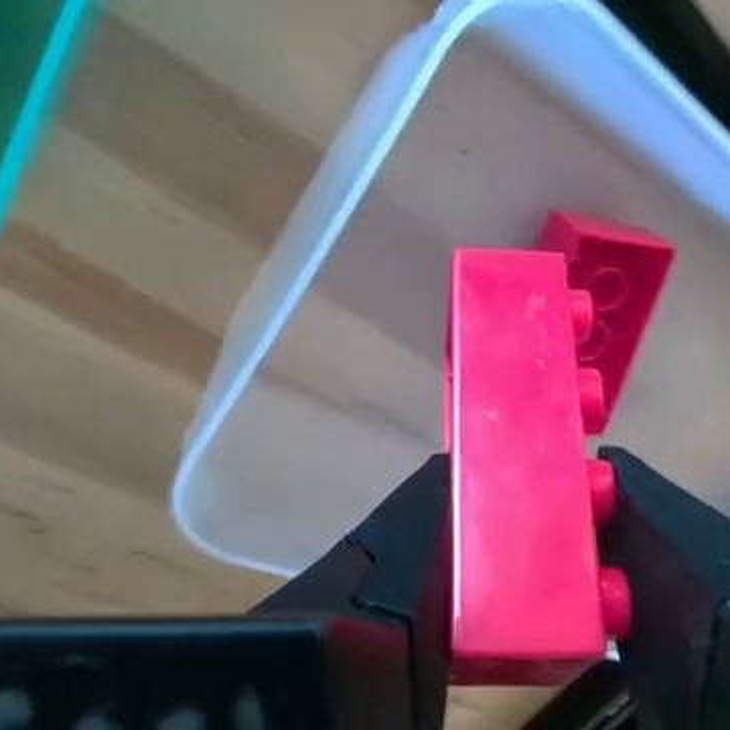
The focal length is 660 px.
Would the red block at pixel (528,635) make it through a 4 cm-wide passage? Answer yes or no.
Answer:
Yes
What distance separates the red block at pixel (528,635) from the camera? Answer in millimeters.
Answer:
77 mm, roughly.
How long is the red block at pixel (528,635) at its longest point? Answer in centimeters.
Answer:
About 6.4 cm.
